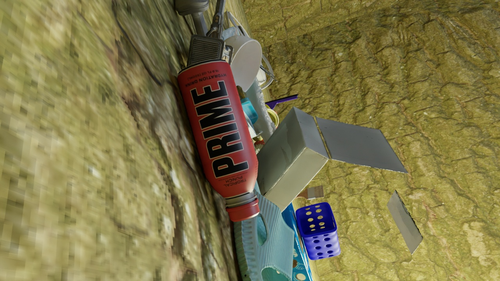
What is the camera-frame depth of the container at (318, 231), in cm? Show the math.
Opposite edges: (311, 204), (325, 258)
Actual span across the view: about 13.3 cm
Apparent span = sqrt((325 - 311)^2 + (258 - 204)^2) = 56 px
Focal length: about 360 px
Distance from the camera = focal length * actual span / apparent span = 360 * 13.3 / 56 = 85.5 cm
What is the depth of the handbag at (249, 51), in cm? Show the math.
Opposite edges: (227, 11), (249, 88)
Actual span across the view: about 23.5 cm
Apparent span = sqrt((249 - 227)^2 + (88 - 11)^2) = 80 px
Distance from the camera = focal length * actual span / apparent span = 360 * 23.5 / 80 = 105.8 cm
